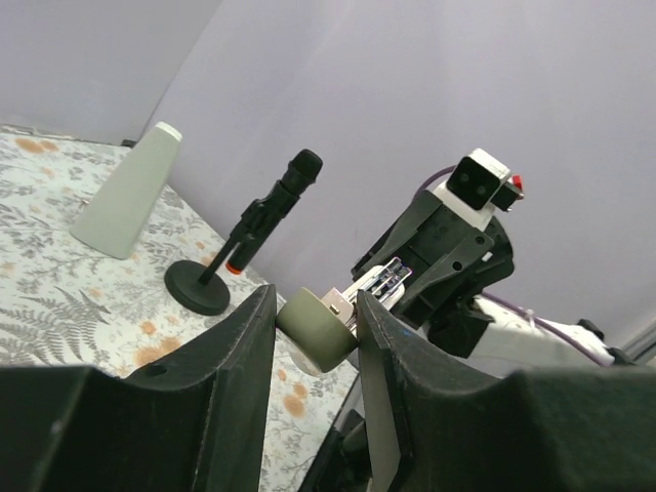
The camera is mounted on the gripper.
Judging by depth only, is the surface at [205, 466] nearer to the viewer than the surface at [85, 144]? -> Yes
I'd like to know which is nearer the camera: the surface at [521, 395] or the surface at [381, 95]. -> surface at [521, 395]
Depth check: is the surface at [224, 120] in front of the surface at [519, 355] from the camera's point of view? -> No
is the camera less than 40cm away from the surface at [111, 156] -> No
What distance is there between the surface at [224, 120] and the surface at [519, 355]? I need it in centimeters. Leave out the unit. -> 72.7
